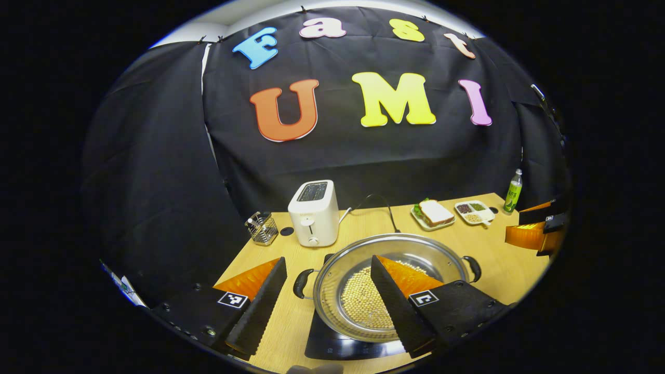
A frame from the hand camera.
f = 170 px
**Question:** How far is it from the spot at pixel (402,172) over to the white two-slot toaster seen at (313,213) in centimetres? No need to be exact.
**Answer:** 44 centimeters

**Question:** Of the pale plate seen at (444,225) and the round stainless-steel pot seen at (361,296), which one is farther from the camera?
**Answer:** the pale plate

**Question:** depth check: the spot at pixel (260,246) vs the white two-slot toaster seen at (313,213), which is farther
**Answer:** the spot at pixel (260,246)

